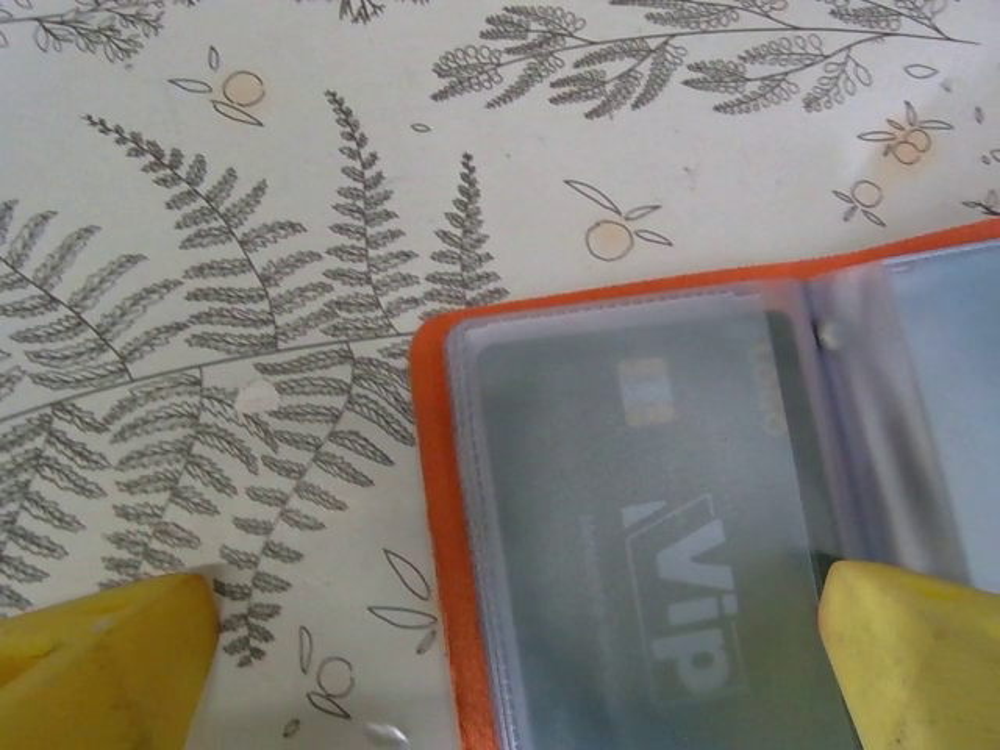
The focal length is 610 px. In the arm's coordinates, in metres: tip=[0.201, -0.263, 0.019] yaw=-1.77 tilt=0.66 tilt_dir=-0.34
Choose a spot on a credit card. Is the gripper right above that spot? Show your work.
Credit card: at (664, 522)
Going straight down, the gripper lands at: (517, 598)
Gap right in the picture ≈ 0.022 m
Gap up in the picture ≈ 0.011 m
Picture right, in the arm's axes = (cos(yaw), sin(yaw)) = (cos(-1.77), sin(-1.77)) = (-0.198, -0.980)
Picture up, in the arm's axes = (-sin(yaw), cos(yaw)) = (0.980, -0.198)
Move = gap right × picture right + gap up × picture up = 0.022 × (-0.198, -0.980) + 0.011 × (0.980, -0.198) = (0.006, -0.024) m
Target = tip + move = (0.201, -0.263) + (0.006, -0.024) = (0.207, -0.287) m
Length of the move = √(0.006² + (-0.024)²) = 0.025 m
Lined up (within 0.02 m)? 0.025 ≥ 0.02, so no
